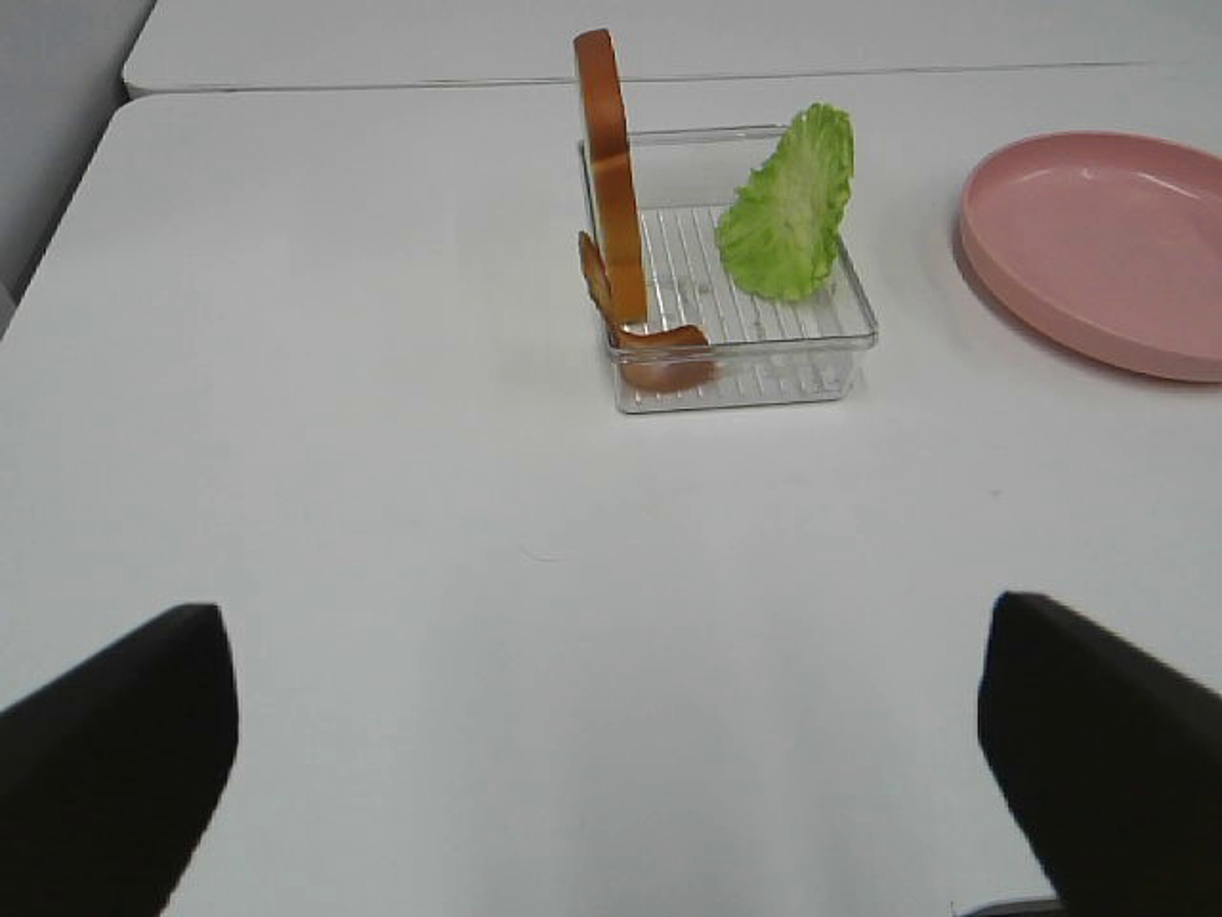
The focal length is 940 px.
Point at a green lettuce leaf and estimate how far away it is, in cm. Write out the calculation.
Location: (778, 234)
Endpoints: (765, 294), (804, 111)
Apparent span = √((804 − 765)² + (294 − 111)²) = 187 px
Real span ≈ 10.6 cm
Distance from the camera = focal length × real span ÷ apparent span = 940 × 10.6 ÷ 187 = 53.3 cm
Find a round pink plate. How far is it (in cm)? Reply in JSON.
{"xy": [1093, 230], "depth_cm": 57.8}
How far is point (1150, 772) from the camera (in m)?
0.089
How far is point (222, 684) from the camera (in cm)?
11.6
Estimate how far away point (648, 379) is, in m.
0.470
